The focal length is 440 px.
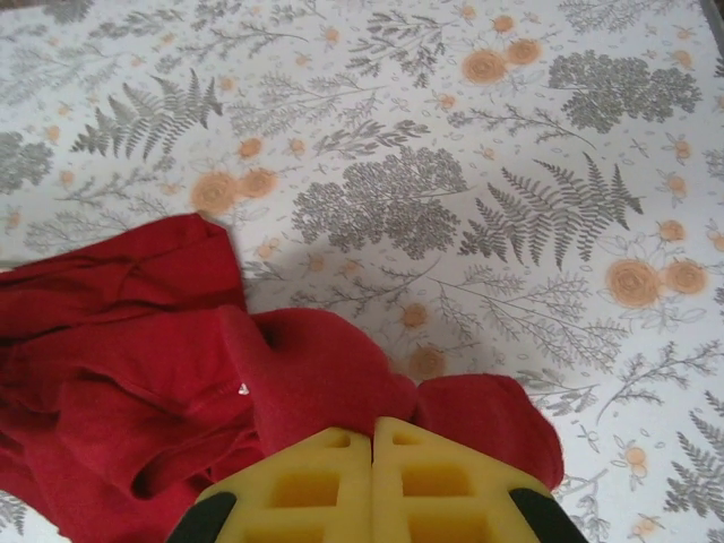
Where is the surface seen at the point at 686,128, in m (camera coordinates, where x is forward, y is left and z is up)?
(0.382, -0.281, 0.125)

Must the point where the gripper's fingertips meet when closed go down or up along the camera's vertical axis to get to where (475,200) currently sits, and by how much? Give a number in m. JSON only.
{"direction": "up", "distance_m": 0.096}

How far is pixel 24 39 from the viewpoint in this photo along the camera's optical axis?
48.4 cm

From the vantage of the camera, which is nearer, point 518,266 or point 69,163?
point 518,266

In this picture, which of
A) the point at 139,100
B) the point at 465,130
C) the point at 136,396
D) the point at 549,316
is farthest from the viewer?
the point at 139,100

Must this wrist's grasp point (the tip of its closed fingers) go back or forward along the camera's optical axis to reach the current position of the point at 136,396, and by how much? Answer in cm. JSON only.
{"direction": "forward", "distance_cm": 21.0}

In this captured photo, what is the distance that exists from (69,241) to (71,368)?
142 millimetres

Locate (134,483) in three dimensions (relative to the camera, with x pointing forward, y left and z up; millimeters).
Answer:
(279, 148, -136)

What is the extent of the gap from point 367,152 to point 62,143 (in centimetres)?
30.8

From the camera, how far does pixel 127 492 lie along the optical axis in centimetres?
26.9

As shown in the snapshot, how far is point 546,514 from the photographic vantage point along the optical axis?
57 millimetres

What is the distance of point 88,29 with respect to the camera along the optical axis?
480 mm

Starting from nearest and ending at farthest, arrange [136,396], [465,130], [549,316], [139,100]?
[136,396] → [549,316] → [465,130] → [139,100]

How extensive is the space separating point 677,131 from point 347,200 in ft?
0.965

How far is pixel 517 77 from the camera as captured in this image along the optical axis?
16.24 inches

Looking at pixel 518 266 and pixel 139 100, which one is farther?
pixel 139 100

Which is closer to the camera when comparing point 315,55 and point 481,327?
point 481,327

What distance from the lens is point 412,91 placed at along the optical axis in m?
0.418

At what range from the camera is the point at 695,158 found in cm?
37.3

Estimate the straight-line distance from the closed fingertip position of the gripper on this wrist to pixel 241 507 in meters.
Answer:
0.038

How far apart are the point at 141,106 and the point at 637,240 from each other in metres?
0.477

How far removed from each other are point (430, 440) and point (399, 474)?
0.012 metres

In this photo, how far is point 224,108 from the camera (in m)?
0.433

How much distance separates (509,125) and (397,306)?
0.196 metres

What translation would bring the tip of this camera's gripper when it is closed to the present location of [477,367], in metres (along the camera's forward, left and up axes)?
(0.246, -0.085, -0.038)

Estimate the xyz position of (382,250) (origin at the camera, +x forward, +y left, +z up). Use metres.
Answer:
(0.375, -0.015, 0.017)

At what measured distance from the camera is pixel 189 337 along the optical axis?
1.041 ft
